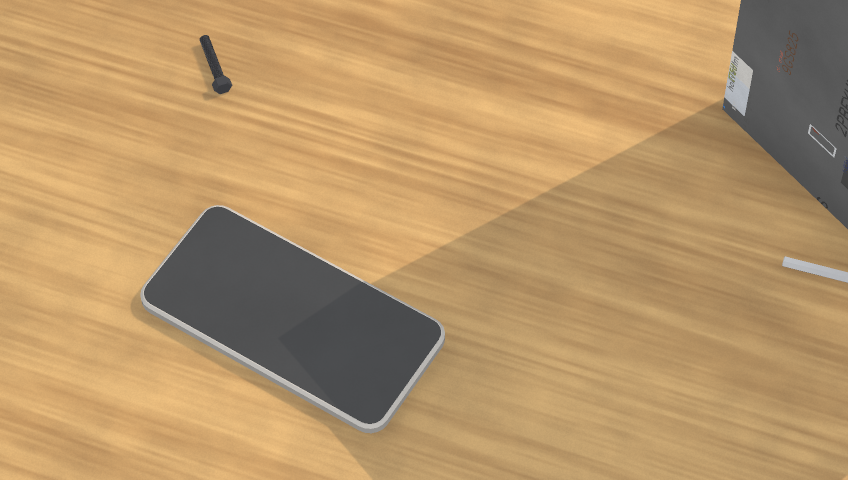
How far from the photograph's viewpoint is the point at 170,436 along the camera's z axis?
115.8 cm

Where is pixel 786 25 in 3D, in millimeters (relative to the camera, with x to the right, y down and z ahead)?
(185, -109, 1152)

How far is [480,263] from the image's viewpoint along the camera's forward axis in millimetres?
1210

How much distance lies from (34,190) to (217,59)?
12.8 cm

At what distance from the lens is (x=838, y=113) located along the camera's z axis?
1.158 m

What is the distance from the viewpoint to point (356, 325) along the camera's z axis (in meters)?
1.181

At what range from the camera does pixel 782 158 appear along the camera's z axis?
1234mm

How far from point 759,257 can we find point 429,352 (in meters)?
0.187

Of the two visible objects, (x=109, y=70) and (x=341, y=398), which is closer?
(x=341, y=398)

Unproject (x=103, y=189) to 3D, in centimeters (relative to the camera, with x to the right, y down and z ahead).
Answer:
(-17.5, -2.8, 123.8)

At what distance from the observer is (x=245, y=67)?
4.200 feet

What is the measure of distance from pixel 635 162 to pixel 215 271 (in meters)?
0.238

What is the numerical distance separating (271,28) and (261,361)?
0.222 metres

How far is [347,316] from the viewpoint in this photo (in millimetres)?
1184

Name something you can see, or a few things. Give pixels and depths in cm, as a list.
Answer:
- phone (294, 318): 118.4 cm

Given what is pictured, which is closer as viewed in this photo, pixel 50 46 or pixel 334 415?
pixel 334 415

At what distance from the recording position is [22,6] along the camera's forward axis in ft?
4.282
